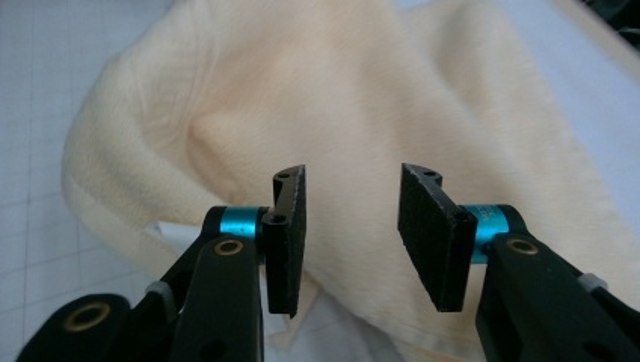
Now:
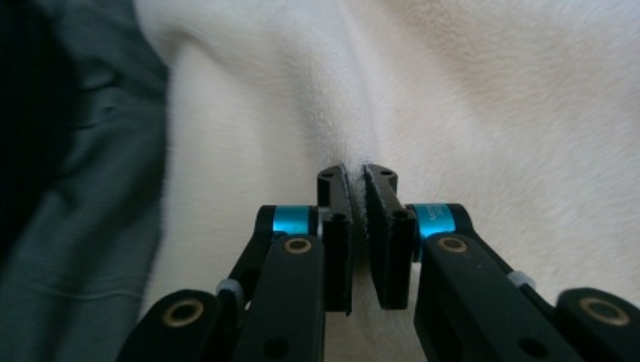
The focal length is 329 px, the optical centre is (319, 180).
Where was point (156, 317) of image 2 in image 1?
on the gripper
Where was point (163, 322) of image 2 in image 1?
on the gripper
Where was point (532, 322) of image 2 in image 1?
on the gripper
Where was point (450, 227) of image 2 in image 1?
on the gripper
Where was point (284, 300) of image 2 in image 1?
on the gripper
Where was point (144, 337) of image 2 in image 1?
on the gripper
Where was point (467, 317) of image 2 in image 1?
on the gripper
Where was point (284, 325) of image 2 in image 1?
on the gripper
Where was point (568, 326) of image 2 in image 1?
on the gripper
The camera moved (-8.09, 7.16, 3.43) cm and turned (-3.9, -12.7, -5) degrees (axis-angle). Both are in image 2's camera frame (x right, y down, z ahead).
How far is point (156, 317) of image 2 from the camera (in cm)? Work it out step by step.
Same point in image 1: it moves with the camera, so can't triangulate
Estimated depth ≈ 5.3 cm
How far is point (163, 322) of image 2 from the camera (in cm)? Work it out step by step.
Same point in image 1: it moves with the camera, so can't triangulate
Estimated depth ≈ 5.2 cm
